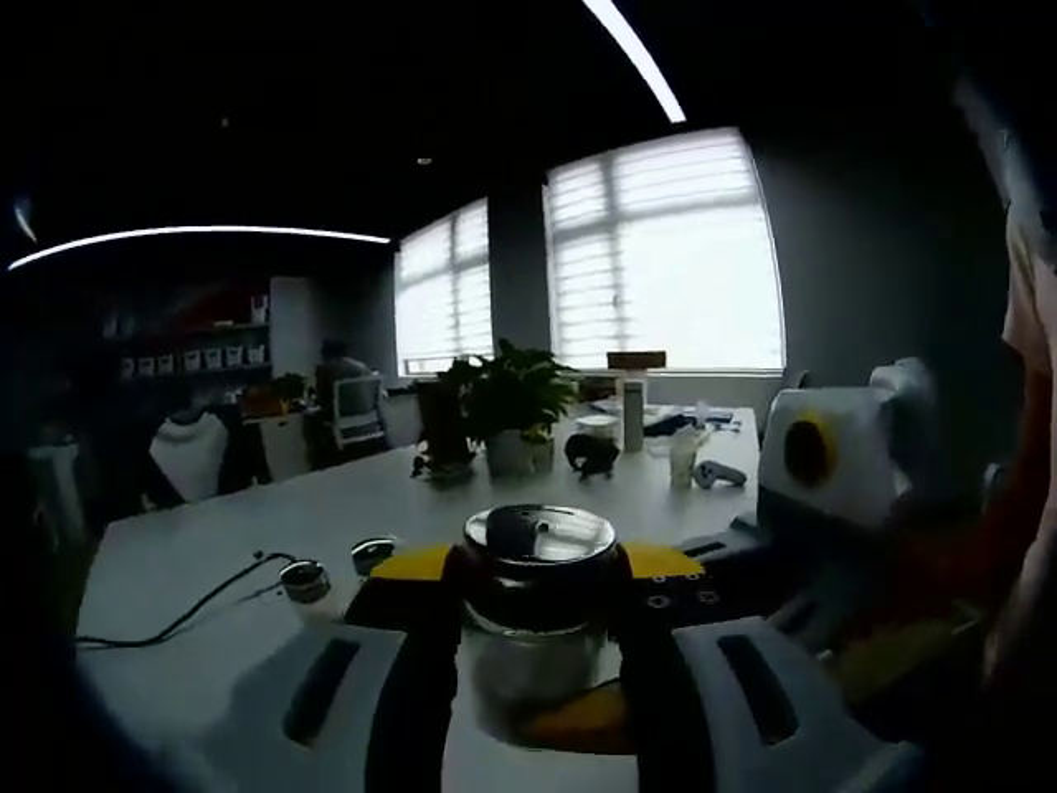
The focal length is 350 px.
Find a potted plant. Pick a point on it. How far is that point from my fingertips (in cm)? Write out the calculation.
Where the fingertips would meet: pixel (532, 527), depth ≈ 12.4 cm
Potted plant: pixel (516, 395), depth ≈ 91.9 cm
Forward = object depth − fingertip depth = 91.9 − 12.4 = 79.5 cm
Right of the fingertips ≈ -5.9 cm
Down from the fingertips ≈ -4.3 cm
Straight-line distance = √(forward² + right² + down²) = √(79.5² + (-5.9)² + (-4.3)²) = 79.8 cm
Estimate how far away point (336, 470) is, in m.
0.971
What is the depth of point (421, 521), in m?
0.655
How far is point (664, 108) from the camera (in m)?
1.488
